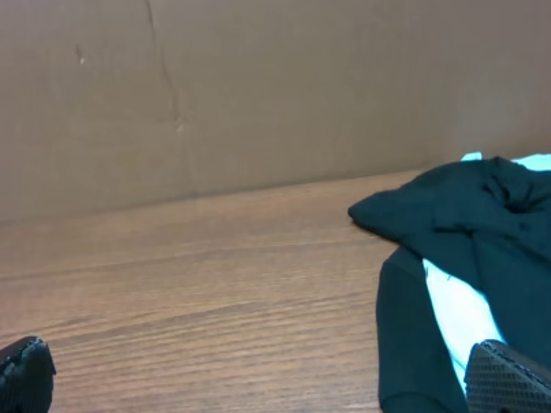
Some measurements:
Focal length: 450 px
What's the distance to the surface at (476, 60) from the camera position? 56.6 centimeters
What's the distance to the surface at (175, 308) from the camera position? 42.3 centimeters
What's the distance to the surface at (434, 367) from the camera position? 30.2 centimeters
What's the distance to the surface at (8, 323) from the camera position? 43.6 centimeters
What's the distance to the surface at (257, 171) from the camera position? 63.5 centimeters
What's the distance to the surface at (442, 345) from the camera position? 32.5 centimeters
